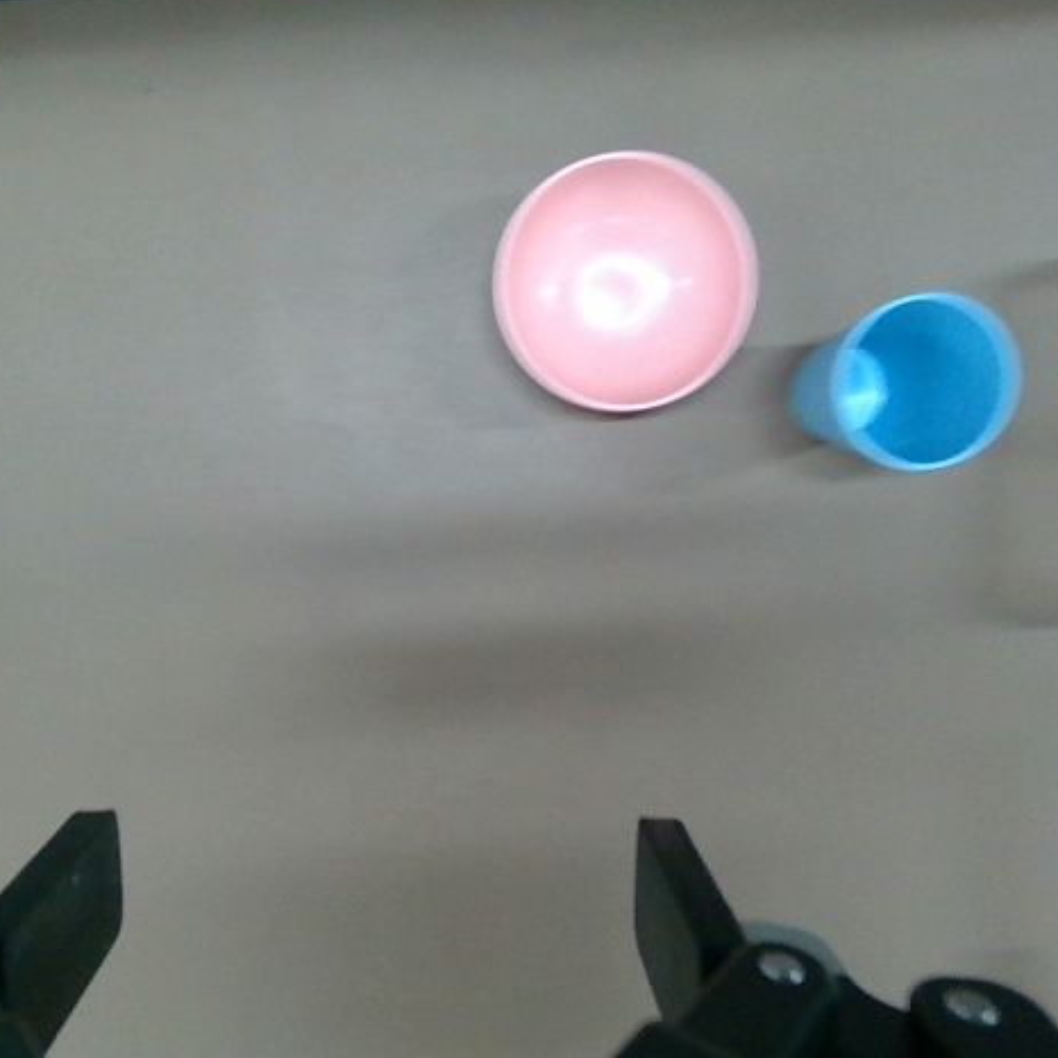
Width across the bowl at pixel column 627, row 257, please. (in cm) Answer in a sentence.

From the image, the width of the bowl at pixel column 627, row 257 is estimated at 13.9 cm.

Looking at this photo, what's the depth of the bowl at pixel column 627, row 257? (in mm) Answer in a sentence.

The range from the camera to the bowl at pixel column 627, row 257 is 503 mm.

